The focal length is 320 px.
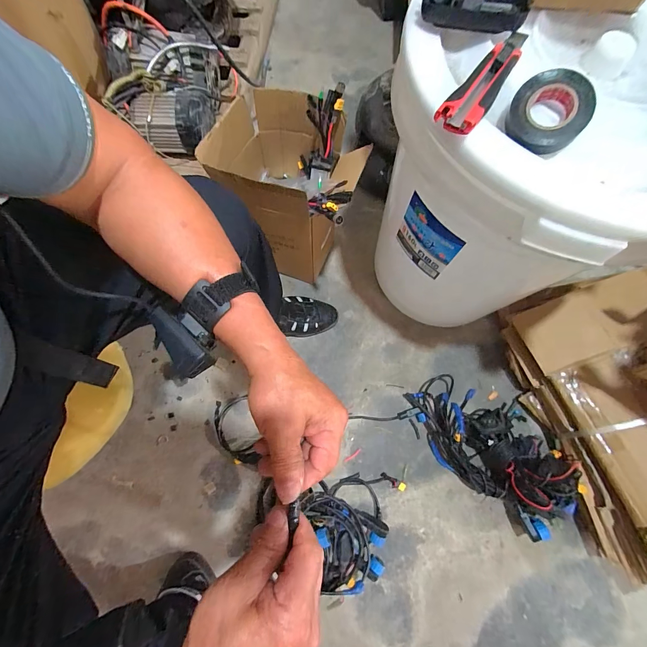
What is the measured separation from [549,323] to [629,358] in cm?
14.5

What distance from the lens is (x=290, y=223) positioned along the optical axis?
2.048ft

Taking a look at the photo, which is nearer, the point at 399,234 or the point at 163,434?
the point at 399,234

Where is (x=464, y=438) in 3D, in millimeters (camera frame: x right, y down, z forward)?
(322, 261, 736)

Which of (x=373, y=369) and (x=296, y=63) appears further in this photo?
(x=296, y=63)

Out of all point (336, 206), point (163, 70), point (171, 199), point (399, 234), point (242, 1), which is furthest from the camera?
point (242, 1)

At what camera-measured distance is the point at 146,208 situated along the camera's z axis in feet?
0.88

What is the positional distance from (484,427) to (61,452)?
2.490ft

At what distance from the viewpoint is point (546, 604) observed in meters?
0.65

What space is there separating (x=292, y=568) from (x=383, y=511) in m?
0.54

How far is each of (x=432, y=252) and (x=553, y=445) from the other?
1.724ft

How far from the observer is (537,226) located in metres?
0.33

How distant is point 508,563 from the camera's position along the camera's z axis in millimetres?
674

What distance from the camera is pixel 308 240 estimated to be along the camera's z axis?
26.31 inches

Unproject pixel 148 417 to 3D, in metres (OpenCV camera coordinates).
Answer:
(-0.401, 0.215, 0.739)

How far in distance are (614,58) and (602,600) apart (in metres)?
0.97

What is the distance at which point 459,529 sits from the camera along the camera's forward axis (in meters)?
0.69

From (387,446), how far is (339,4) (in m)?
1.53

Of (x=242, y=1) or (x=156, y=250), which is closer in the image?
(x=156, y=250)

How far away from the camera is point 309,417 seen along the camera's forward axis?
25.4cm

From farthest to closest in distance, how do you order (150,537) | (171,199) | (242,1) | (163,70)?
(242,1) > (163,70) > (150,537) > (171,199)

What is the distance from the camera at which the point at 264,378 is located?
262 millimetres

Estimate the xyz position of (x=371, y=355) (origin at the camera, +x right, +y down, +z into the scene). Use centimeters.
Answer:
(11.9, 7.9, 80.3)
